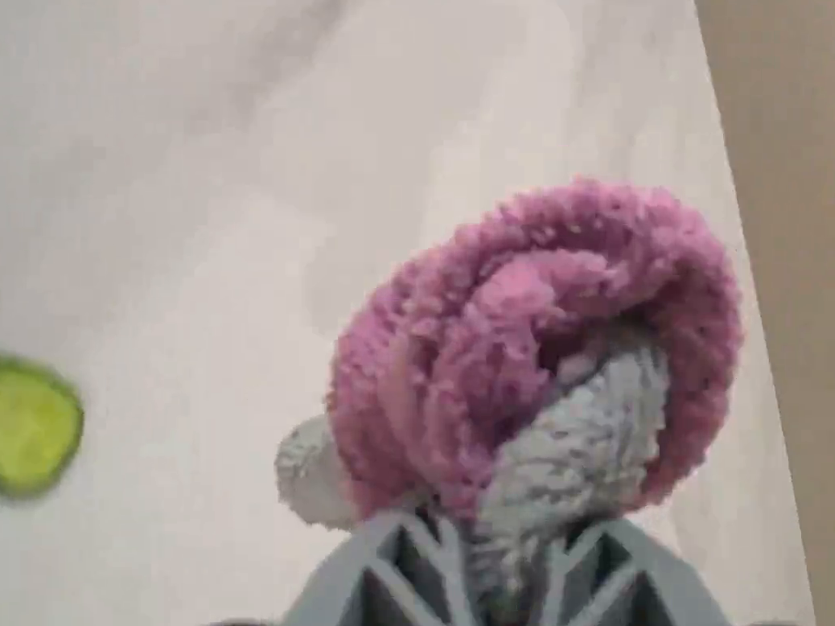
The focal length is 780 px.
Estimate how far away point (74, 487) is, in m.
0.174
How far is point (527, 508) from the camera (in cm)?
9.4
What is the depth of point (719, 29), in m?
0.895
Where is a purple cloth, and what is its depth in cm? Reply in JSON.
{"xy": [462, 346], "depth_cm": 9.9}
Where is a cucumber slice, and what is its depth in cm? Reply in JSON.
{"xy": [12, 413], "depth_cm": 16.4}
